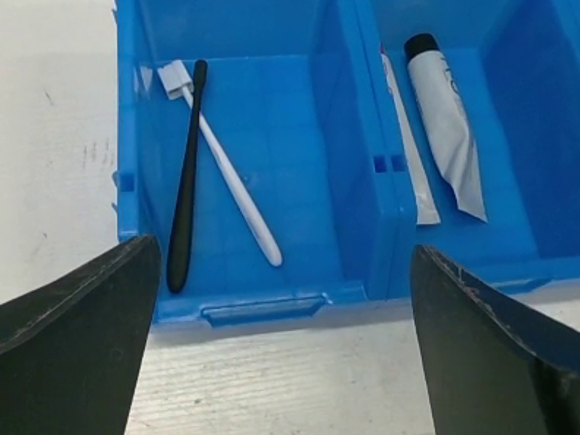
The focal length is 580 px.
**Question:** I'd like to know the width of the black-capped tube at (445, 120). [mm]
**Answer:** The black-capped tube at (445, 120): about 31 millimeters.

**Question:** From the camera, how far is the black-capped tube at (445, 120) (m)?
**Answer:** I'd say 0.437 meters.

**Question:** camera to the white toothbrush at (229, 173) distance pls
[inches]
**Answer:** That's 16.4 inches.

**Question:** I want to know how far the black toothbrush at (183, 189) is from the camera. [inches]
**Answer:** 16.0 inches or so.

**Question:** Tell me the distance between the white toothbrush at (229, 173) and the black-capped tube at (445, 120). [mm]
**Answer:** The distance is about 168 millimeters.

